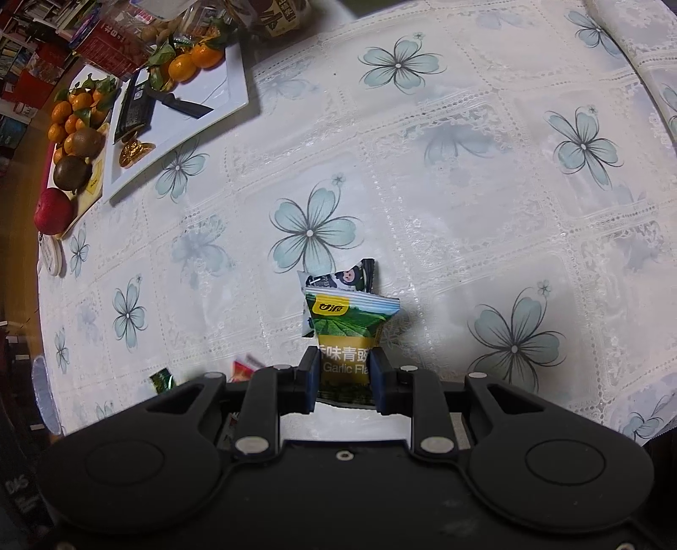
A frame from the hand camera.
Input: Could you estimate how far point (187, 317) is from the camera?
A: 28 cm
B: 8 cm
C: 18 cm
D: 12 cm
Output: A
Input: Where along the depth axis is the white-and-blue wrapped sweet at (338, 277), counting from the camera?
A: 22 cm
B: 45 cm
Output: A
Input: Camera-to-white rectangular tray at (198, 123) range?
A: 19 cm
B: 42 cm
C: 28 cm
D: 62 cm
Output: C
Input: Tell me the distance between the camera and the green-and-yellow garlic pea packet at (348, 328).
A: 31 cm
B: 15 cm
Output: B
